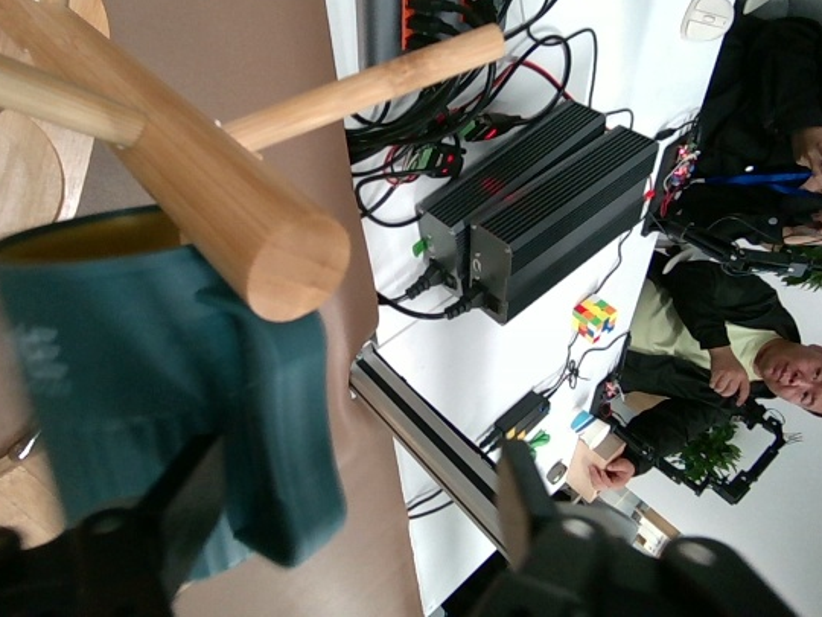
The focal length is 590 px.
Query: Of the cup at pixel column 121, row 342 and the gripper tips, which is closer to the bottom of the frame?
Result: the gripper tips
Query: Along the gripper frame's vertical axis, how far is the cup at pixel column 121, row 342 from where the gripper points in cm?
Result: up 4.5
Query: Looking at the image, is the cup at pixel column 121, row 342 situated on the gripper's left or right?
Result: left
